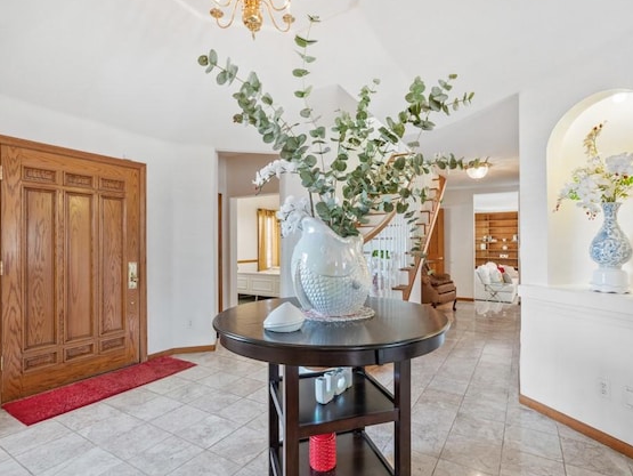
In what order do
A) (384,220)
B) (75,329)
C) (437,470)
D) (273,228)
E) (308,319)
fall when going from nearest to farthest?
(308,319) < (437,470) < (75,329) < (384,220) < (273,228)

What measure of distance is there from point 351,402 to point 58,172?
3.14 meters

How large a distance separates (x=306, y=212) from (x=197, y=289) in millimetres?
2985

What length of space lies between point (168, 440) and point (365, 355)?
1830 mm

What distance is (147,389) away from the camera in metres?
3.07

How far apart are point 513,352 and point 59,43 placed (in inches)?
197

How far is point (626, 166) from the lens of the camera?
6.67ft

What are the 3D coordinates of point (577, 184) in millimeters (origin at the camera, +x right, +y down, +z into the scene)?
(1649, -337, 2211)

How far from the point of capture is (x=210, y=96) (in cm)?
366

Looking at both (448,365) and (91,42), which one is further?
(448,365)

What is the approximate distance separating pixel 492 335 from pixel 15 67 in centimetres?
553

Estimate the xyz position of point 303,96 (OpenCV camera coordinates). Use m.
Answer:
(-0.05, -0.53, 1.34)

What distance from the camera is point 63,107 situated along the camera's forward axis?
3119mm

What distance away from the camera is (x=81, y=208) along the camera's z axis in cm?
332

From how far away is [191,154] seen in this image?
4.09 meters

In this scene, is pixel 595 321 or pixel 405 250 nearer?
pixel 595 321

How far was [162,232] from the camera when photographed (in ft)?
13.0

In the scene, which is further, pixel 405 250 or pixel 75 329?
pixel 405 250

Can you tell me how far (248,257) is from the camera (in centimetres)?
847

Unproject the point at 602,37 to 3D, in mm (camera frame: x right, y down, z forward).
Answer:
(1680, -1176, 2051)

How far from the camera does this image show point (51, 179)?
3.11 meters

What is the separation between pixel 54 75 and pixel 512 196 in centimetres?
911

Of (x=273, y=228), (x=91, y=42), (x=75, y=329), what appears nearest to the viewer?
(x=91, y=42)
